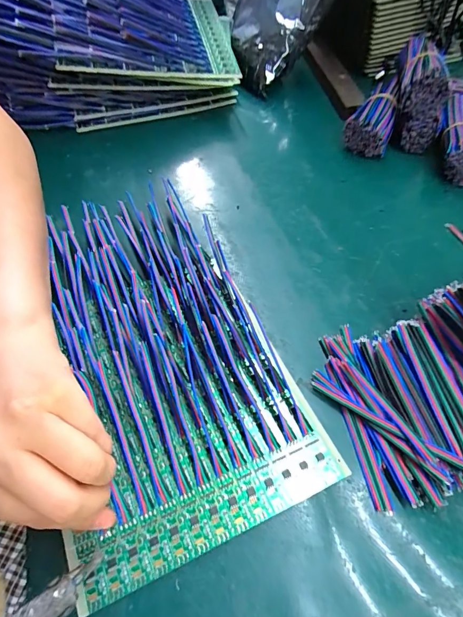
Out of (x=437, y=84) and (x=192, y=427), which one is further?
(x=437, y=84)

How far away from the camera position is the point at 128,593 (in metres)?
0.176

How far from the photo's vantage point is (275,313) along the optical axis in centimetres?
29.0

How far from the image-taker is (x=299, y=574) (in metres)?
0.185

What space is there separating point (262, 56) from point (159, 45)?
0.138m

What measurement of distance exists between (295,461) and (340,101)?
16.24 inches

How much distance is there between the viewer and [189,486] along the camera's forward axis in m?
0.206

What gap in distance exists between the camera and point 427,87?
37.3cm

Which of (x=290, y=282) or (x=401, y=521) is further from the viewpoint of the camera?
(x=290, y=282)

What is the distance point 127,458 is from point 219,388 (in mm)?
74

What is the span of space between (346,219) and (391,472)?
224 mm

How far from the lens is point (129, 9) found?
15.34 inches

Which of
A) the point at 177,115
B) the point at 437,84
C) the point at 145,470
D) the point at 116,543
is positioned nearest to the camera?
the point at 116,543

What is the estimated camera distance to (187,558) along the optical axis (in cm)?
18.5

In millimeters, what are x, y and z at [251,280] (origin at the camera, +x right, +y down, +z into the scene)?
(17, -22, 311)

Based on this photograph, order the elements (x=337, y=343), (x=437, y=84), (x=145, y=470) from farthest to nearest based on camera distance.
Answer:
(x=437, y=84), (x=337, y=343), (x=145, y=470)

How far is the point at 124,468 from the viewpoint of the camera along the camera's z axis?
212 mm

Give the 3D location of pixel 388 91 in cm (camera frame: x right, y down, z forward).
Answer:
(17.1, -23.3, 41.3)

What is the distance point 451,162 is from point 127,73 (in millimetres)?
342

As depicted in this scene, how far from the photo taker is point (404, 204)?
368mm

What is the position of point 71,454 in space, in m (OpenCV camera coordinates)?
(-0.074, 0.068, 0.159)

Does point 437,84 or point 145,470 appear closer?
point 145,470

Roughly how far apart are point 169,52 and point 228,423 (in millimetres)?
395
